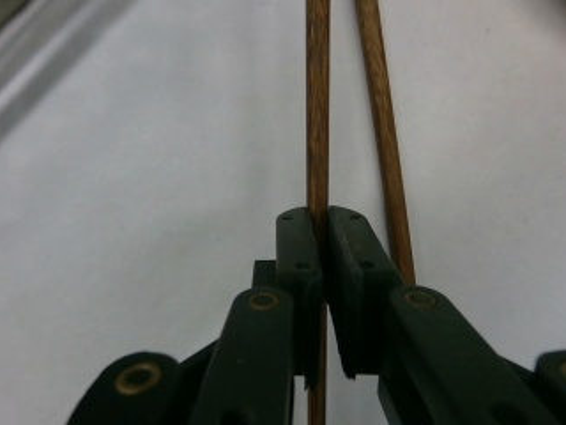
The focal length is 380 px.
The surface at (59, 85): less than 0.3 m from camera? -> yes
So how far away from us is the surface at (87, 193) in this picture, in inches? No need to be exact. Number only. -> 5
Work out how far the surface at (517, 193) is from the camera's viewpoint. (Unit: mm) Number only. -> 129
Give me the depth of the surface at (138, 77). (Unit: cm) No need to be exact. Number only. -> 13
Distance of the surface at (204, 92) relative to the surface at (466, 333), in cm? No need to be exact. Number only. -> 11
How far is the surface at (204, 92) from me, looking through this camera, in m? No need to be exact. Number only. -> 0.13
